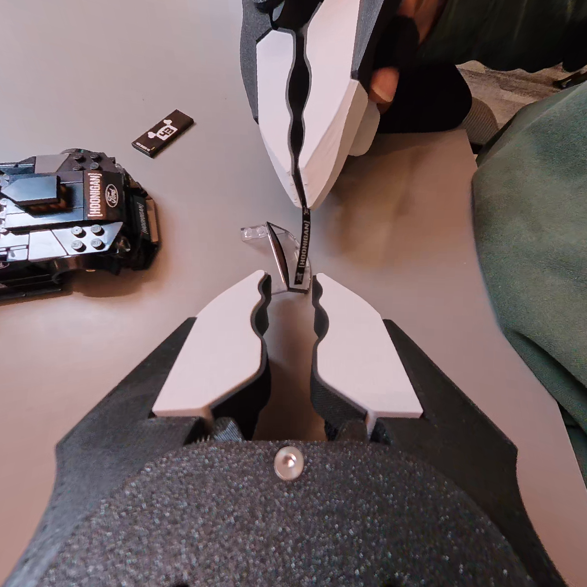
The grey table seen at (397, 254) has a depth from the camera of 18 cm.
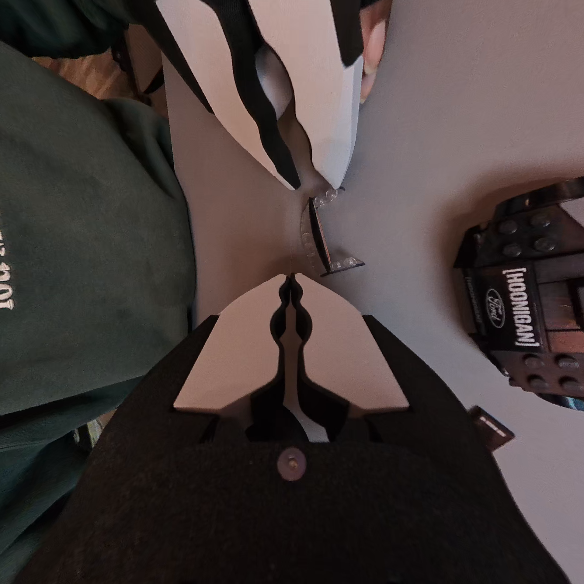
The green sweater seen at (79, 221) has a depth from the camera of 21 cm.
